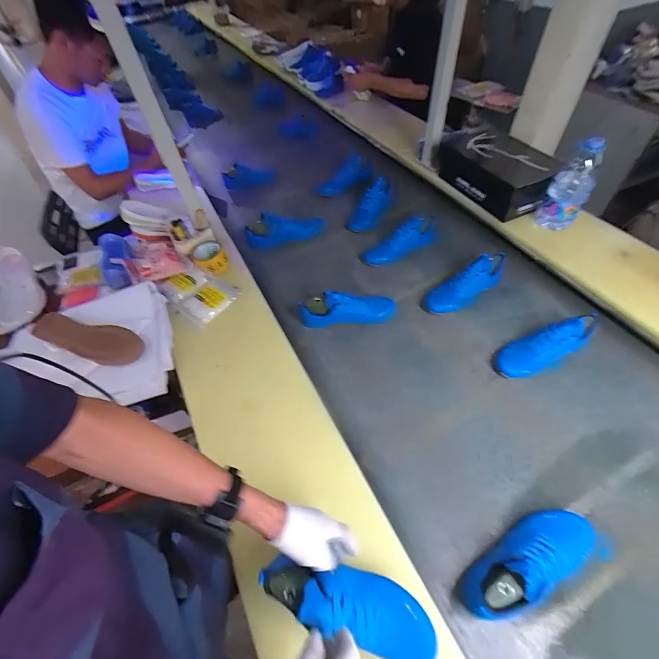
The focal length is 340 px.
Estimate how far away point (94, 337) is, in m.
0.786
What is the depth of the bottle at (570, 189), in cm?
98.1
